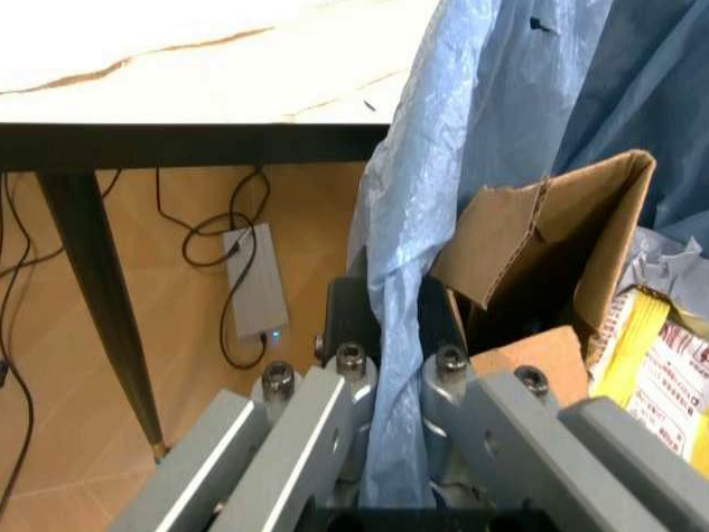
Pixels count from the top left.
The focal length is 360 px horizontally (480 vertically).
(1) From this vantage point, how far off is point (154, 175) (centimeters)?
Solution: Approx. 110.5 cm
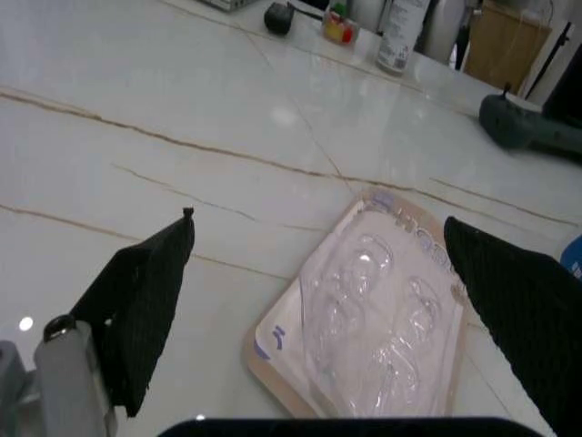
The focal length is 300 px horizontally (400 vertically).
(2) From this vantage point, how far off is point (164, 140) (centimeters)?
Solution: Approx. 26.1 cm
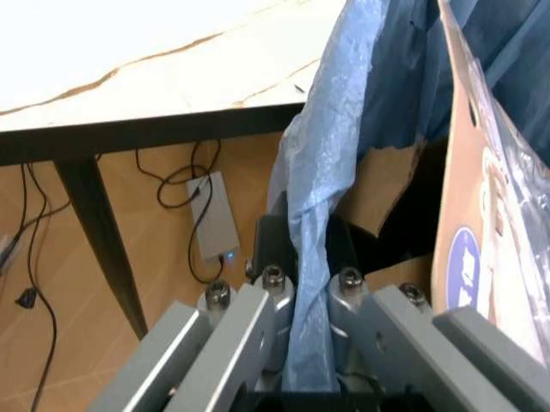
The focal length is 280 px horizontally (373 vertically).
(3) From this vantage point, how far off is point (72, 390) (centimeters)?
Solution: Approx. 79.5 cm
